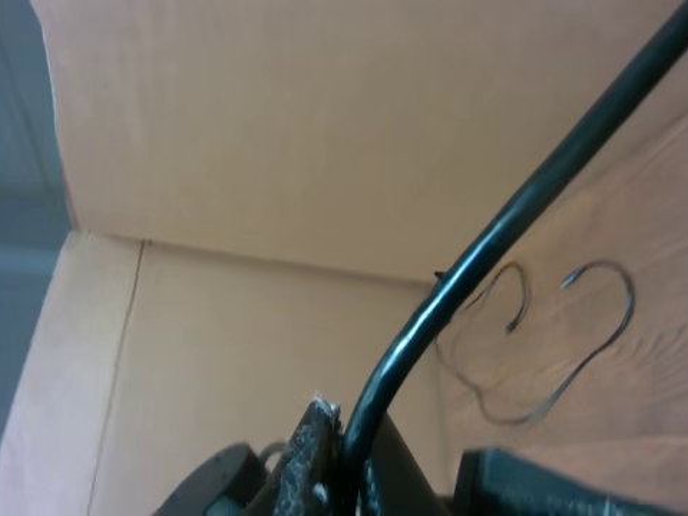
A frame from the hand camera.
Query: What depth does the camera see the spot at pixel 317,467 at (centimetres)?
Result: 7.0 centimeters
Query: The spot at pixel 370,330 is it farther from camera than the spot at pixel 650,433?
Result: yep
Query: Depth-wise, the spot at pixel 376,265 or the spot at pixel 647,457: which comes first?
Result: the spot at pixel 647,457
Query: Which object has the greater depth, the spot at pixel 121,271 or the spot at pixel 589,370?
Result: the spot at pixel 121,271
